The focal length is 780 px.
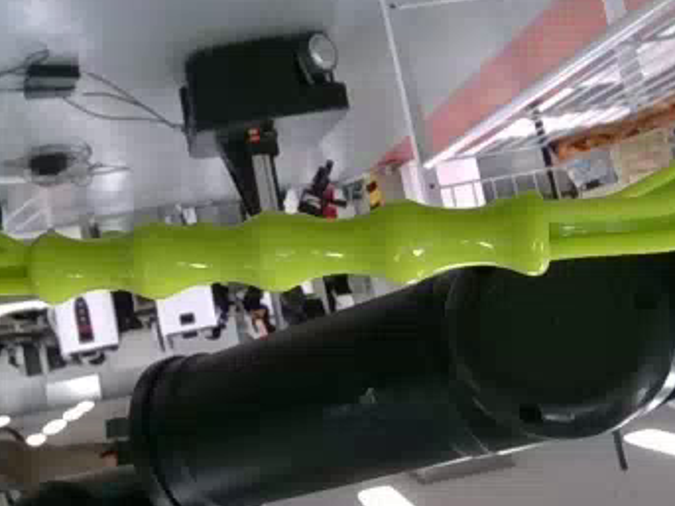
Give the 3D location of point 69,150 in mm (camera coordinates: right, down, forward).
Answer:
(-1306, -500, 3654)

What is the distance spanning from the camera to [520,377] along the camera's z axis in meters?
0.249

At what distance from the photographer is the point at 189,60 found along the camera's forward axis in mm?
2802

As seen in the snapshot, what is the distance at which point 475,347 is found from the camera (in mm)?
256

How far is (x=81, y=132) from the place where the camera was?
3.428 metres

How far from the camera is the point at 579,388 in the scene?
0.244 meters

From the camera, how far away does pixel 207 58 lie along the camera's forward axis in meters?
2.749

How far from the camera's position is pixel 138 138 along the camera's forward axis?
3.697 metres

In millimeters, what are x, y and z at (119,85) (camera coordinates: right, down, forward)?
(-858, -658, 2955)

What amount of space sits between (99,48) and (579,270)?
261.1 centimetres

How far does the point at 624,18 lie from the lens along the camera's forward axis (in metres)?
0.438

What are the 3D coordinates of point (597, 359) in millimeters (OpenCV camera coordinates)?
(78, 32, 245)

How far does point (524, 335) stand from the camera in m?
0.252
